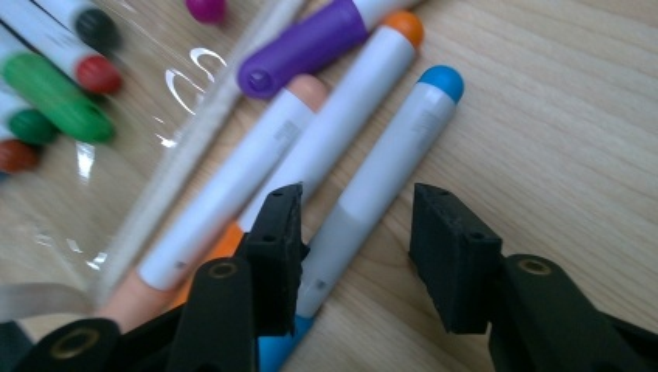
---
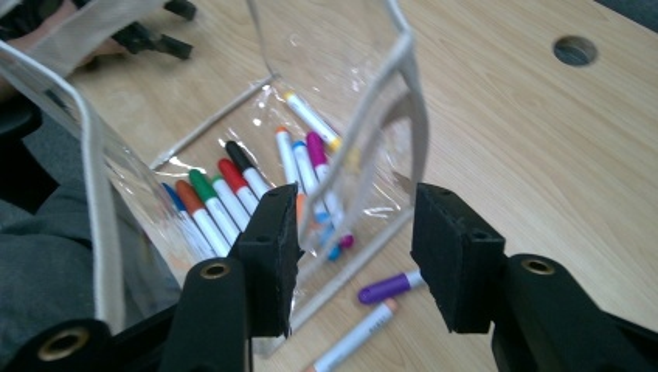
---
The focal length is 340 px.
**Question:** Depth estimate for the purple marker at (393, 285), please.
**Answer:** Somewhere near 0.298 meters.

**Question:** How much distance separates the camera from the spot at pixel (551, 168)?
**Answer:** Its depth is about 0.347 meters.

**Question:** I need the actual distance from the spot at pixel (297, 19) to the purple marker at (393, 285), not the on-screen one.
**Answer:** roughly 0.368 meters

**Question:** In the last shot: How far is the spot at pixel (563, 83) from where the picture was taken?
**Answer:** I'd estimate 0.385 meters.

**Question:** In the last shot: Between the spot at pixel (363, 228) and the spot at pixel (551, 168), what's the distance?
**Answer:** 0.206 meters or so.

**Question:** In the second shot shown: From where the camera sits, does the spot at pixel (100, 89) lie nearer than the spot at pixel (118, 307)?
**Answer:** nope

